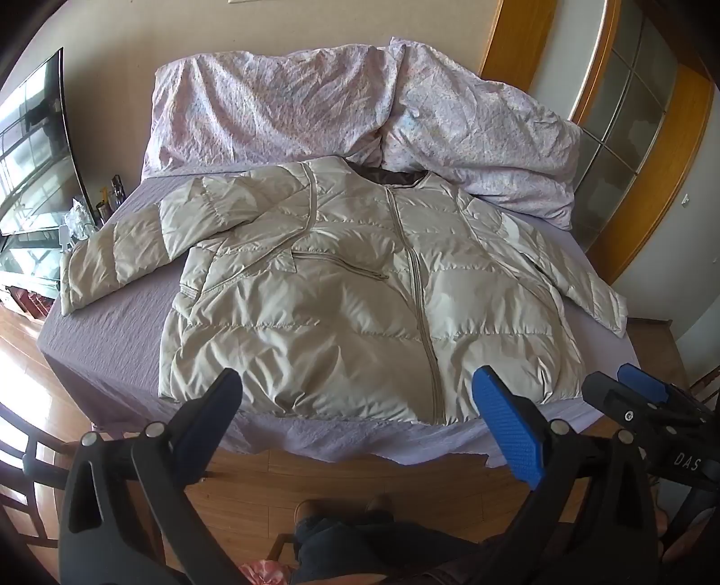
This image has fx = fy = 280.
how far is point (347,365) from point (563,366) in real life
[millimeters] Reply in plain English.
The distance is about 292 mm.

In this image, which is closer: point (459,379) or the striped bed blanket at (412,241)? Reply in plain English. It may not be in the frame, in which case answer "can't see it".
can't see it

